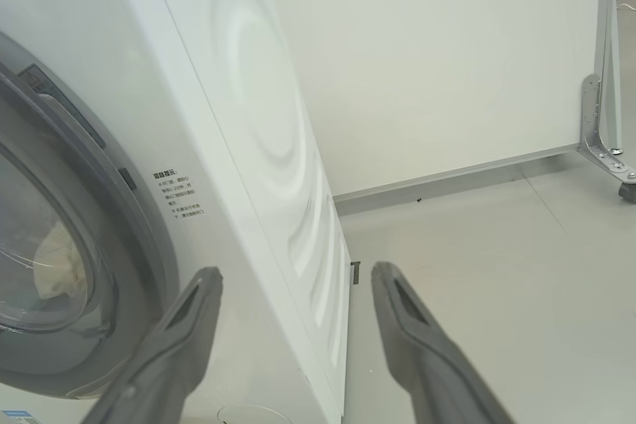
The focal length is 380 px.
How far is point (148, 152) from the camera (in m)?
0.305
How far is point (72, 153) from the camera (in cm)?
27.6
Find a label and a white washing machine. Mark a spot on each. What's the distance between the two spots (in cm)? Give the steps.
Label: pixel (174, 184), depth ~ 31.8 cm
White washing machine: pixel (62, 153), depth ~ 27.8 cm
Offset across the image ~ 7.3 cm
Depth offset = 31.8 - 27.8 = 4.0 cm
Distance = sqrt(offset across the image**2 + depth offset**2) = sqrt(7.3**2 + 4.0**2) = 8.3 cm
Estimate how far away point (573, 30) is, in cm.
75.3
